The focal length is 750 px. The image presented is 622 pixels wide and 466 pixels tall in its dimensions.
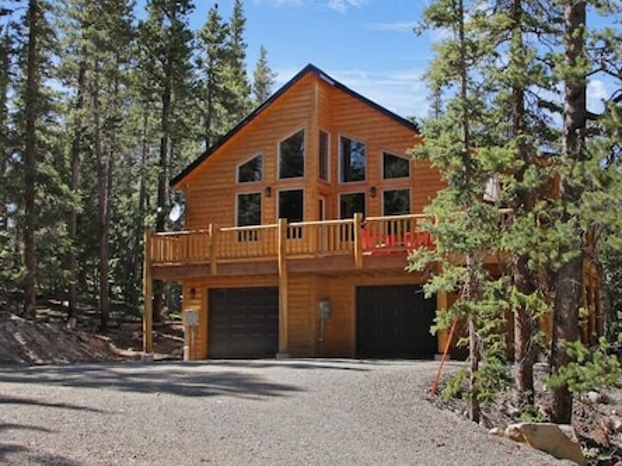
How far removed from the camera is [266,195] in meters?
21.9

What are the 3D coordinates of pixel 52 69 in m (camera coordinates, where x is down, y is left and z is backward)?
(-6.91, 10.85, -31.96)

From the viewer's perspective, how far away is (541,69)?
34.9 ft

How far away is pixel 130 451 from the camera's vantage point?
703 cm

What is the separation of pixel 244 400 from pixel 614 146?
603cm

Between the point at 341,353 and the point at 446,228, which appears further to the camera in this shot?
the point at 341,353

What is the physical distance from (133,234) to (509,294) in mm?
32119

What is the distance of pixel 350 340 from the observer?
67.2 ft

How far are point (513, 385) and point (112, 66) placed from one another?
75.7 feet

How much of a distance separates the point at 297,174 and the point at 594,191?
41.4 ft

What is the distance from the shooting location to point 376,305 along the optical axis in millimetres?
20415

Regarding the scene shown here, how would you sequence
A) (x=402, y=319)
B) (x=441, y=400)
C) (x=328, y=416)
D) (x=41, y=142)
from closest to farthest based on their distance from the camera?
(x=328, y=416) < (x=441, y=400) < (x=402, y=319) < (x=41, y=142)

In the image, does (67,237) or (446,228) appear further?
(67,237)

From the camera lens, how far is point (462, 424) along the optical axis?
999cm

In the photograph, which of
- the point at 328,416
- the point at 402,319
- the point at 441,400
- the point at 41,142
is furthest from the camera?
the point at 41,142

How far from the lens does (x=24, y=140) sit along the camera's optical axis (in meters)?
27.2

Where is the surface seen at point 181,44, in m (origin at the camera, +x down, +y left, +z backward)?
(-7.94, 5.42, -31.48)

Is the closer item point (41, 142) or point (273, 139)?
point (273, 139)

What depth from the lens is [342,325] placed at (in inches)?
813

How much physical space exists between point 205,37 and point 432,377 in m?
26.6

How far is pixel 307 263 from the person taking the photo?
19.4 metres

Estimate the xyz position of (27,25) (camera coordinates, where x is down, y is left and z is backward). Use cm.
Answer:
(-729, 993, -2664)

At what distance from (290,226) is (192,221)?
4.62 m
